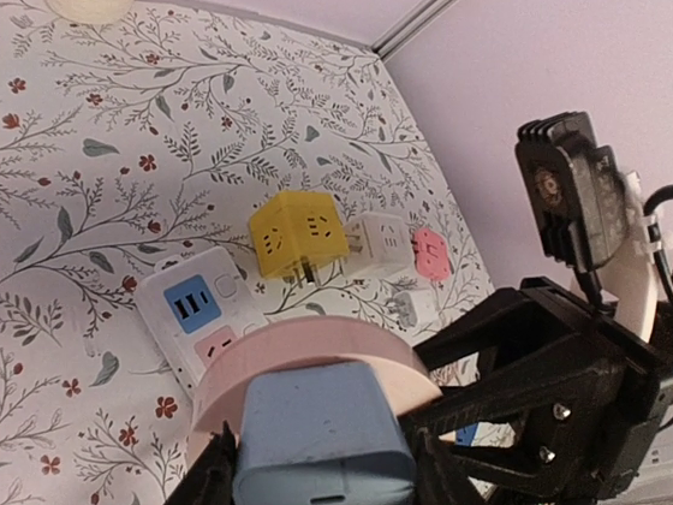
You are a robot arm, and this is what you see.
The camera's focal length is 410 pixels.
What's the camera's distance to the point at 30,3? Roughly 27.9 centimeters.
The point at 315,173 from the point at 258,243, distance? Roughly 13.6 centimeters.
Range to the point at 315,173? Roughly 45.6 centimeters.
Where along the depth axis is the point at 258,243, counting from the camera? Roughly 35.5 centimeters.
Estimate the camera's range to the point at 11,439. Roughly 17.9 centimeters.
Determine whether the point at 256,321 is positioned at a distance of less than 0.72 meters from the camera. Yes.
